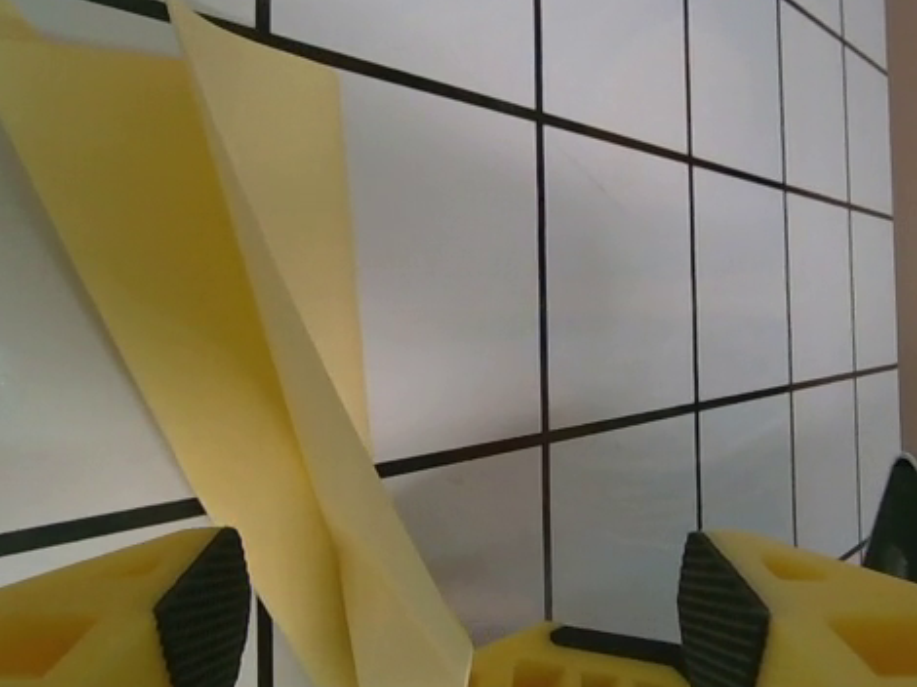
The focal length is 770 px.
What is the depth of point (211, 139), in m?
0.156
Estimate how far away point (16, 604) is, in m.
0.072
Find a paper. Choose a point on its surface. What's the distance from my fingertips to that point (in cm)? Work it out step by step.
Where the fingertips would meet: pixel (464, 564), depth ≈ 9.4 cm
Paper: pixel (190, 182), depth ≈ 15.6 cm
Forward = object depth − fingertip depth = 15.6 − 9.4 = 6.2 cm
Right of the fingertips ≈ -5.5 cm
Down from the fingertips ≈ -5.5 cm
Distance = √(forward² + right² + down²) = √(6.2² + (-5.5)² + (-5.5)²) = 9.9 cm
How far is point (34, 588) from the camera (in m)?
0.075
